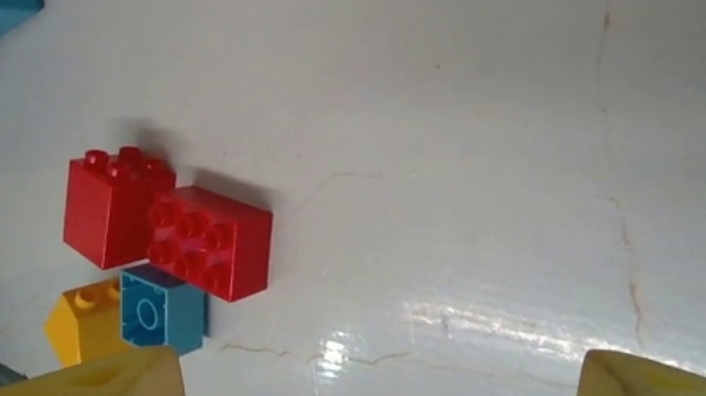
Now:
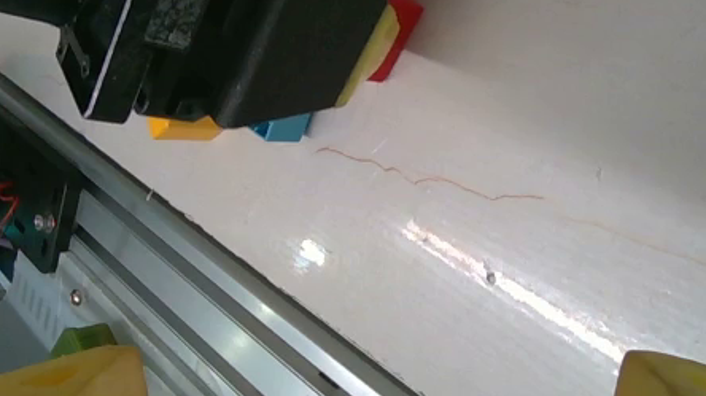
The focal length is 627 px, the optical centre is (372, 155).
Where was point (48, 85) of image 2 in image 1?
out of view
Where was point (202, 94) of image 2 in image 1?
hidden
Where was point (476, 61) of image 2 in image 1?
[319, 242]
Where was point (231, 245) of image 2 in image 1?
out of view
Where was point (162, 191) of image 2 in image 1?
out of view
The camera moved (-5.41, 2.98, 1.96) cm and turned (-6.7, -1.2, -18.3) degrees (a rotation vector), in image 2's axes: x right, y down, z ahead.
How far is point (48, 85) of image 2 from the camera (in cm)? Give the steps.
In image 1: out of view, so can't triangulate
Depth by eye: about 39.4 cm
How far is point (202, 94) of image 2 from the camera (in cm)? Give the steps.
In image 1: hidden, so can't triangulate
Depth by eye: about 16.7 cm
